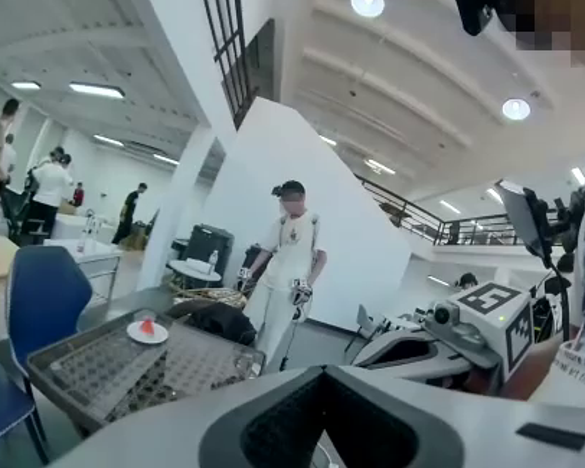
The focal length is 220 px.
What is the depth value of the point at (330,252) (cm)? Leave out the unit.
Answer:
383
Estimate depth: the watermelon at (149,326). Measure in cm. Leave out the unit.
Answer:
73
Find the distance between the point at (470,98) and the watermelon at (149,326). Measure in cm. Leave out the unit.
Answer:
681
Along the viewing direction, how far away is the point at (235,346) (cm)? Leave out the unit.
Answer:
89
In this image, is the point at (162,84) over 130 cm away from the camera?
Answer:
yes
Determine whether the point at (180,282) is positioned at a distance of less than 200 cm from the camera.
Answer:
no
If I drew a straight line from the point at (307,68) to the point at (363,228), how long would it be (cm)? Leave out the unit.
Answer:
461
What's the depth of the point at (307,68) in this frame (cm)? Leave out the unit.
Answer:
516
